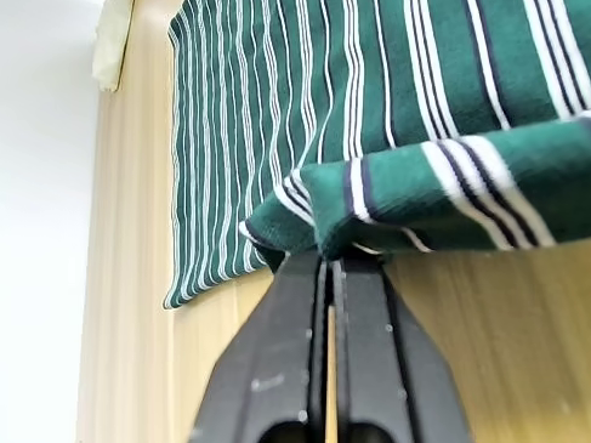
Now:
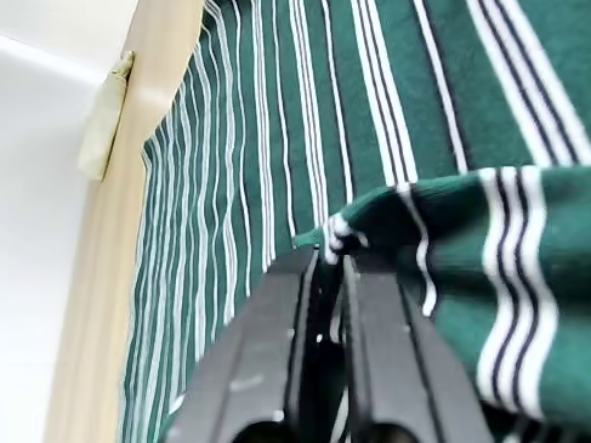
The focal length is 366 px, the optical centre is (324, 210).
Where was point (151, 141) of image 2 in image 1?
[172, 25]
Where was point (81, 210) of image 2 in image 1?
[96, 124]
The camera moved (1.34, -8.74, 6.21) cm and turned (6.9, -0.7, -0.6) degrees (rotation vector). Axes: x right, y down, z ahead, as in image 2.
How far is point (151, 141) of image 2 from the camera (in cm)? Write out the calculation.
Match in image 1: (172, 25)
Lens distortion: small
Corrected for the turn = (172, 25) rotated by (-6.9, 0.7, 0.6) degrees = (186, 77)
Shift in y = 77 - 141 = -64 px
Pixels from centre = 77 - 210 = -133 px
Depth = (focal length * move down - pixels from centre * move ahead) / shift = (366 * (-8.74) - (-133) * 6.21) / (-64) = (-3198.84 - (-825.93)) / (-64) = -2372.91 / (-64) = 37.1 cm
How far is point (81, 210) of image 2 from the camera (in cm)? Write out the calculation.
Match in image 1: (96, 124)
Lens distortion: small
Corrected for the turn = (96, 124) rotated by (-6.9, 0.7, 0.6) degrees = (107, 168)
Shift in y = 168 - 210 = -42 px
Pixels from centre = 168 - 210 = -42 px
Depth = (focal length * move down - pixels from centre * move ahead) / shift = (366 * (-8.74) - (-42) * 6.21) / (-42) = (-3198.84 - (-260.82)) / (-42) = -2938.02 / (-42) = 70.0 cm
